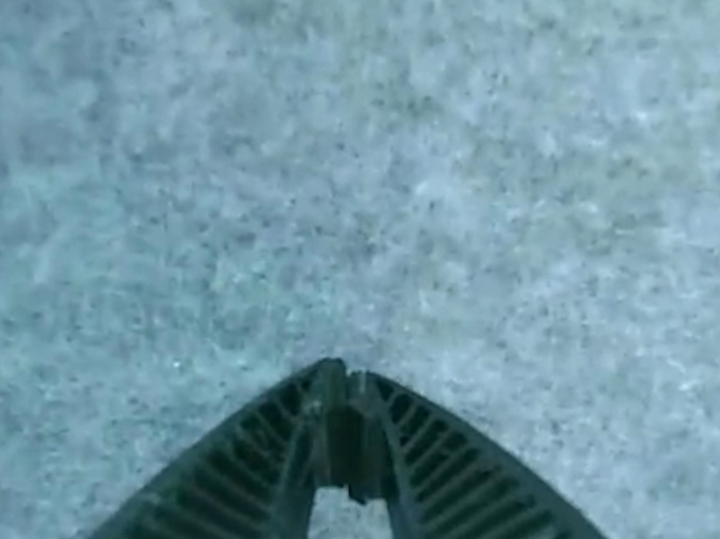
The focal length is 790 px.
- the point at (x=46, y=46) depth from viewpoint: 5.5 in
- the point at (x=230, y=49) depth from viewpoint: 5.4 in
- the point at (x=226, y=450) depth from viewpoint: 4.1 in
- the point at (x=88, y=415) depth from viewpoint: 5.5 in
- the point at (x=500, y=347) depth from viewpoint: 5.3 in
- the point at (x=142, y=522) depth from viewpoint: 3.6 in
